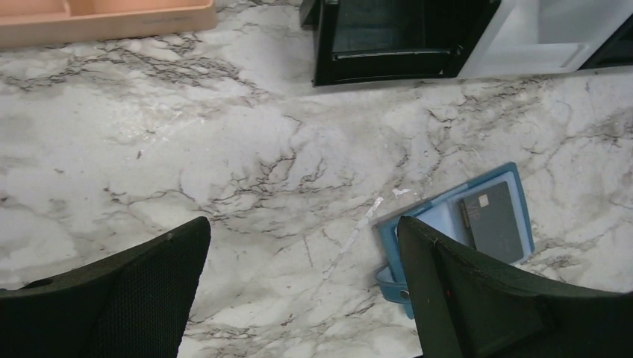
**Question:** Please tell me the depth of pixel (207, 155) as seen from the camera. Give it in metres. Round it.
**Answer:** Its depth is about 0.26 metres.

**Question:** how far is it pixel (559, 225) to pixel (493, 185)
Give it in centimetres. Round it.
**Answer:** They're about 11 centimetres apart.

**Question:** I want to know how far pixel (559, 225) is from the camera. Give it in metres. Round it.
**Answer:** That's 0.35 metres.

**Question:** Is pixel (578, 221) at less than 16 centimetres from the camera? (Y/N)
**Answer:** N

